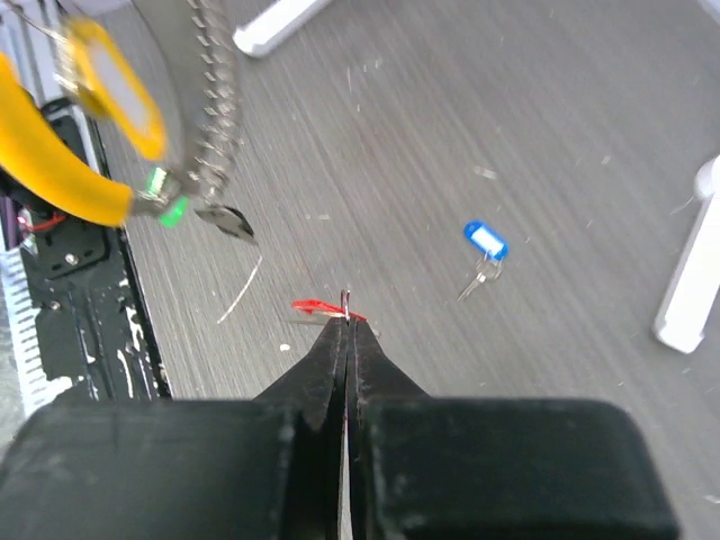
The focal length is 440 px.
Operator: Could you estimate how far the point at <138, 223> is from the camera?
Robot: About 18.6 inches.
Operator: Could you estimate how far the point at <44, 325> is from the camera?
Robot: About 17.4 inches.
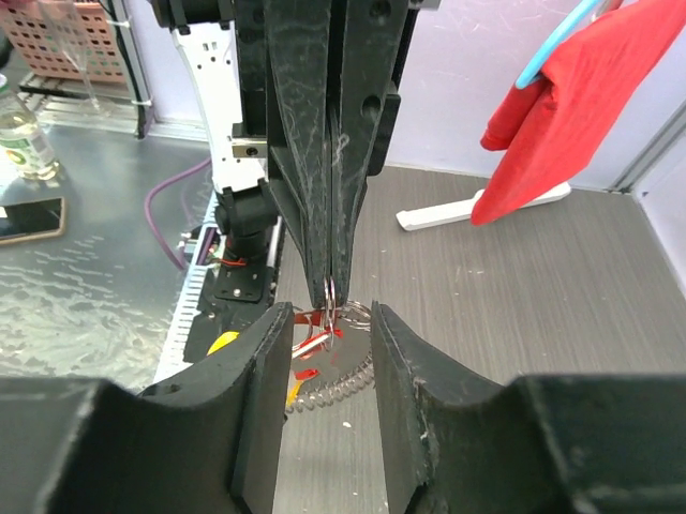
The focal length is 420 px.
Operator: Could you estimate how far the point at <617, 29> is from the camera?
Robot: About 16.4 inches.
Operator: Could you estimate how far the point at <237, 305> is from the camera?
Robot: About 24.3 inches.
